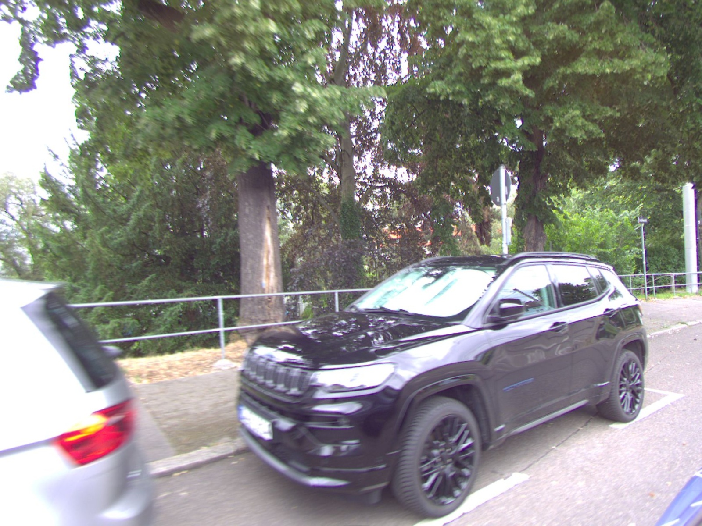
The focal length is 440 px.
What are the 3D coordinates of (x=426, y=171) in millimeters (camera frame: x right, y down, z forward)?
(2375, -2787, 13626)

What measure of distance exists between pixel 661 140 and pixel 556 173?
264 centimetres

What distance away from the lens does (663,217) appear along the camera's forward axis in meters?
22.2

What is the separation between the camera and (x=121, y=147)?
8.76 m

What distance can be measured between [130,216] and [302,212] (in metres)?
5.67

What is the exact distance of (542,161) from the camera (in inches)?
396

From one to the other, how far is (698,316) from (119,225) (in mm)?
17758

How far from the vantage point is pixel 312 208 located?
643 inches

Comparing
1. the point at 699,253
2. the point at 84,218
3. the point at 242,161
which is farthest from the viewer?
the point at 699,253

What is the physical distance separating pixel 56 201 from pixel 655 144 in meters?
18.9

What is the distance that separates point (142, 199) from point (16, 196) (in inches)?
885

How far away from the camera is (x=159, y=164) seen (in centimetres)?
1599

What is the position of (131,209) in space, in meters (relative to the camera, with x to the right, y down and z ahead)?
(-8.09, -1.89, 16.23)

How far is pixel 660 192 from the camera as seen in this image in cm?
2184

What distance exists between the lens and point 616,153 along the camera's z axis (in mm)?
11682

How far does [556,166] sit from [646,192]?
48.5ft

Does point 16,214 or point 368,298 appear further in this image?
point 16,214

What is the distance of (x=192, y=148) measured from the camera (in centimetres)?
687

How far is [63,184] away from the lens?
1648cm

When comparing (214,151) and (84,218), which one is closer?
(214,151)

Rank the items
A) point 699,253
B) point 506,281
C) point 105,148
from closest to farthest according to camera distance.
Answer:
point 506,281 → point 105,148 → point 699,253

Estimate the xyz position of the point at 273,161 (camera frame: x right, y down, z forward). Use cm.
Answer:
(-112, -141, 627)

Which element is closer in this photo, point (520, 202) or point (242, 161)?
point (242, 161)
